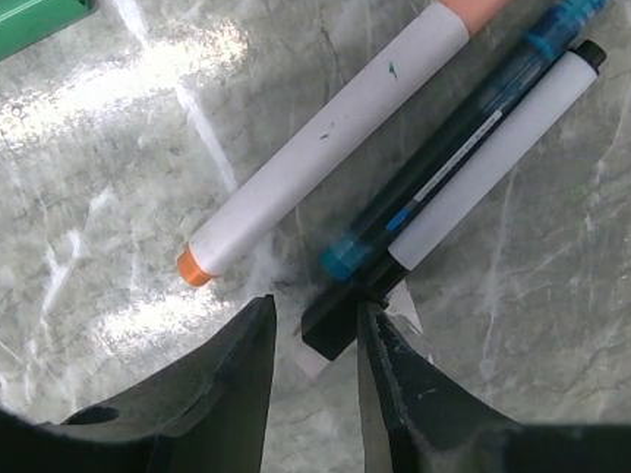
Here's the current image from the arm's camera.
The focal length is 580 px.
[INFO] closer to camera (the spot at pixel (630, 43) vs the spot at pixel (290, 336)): The spot at pixel (630, 43)
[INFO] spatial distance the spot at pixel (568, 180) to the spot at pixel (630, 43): 37 millimeters
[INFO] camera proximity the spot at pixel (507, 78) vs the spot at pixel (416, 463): The spot at pixel (416, 463)
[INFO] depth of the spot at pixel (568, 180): 154 millimeters
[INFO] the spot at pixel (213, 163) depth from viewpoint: 149 millimeters
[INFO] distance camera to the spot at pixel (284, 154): 143 millimeters
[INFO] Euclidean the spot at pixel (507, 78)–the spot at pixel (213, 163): 76 millimeters
